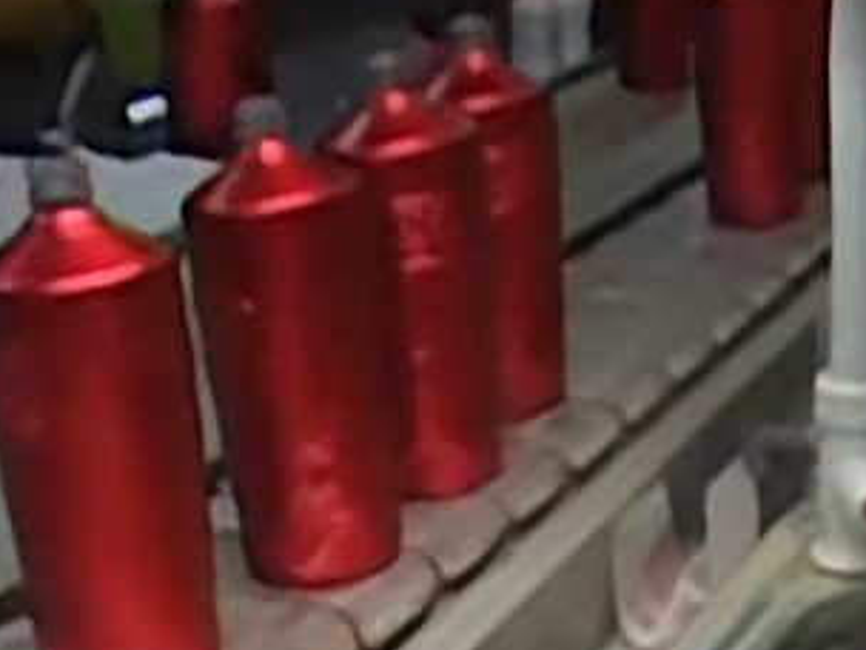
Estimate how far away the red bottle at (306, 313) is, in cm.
94.7
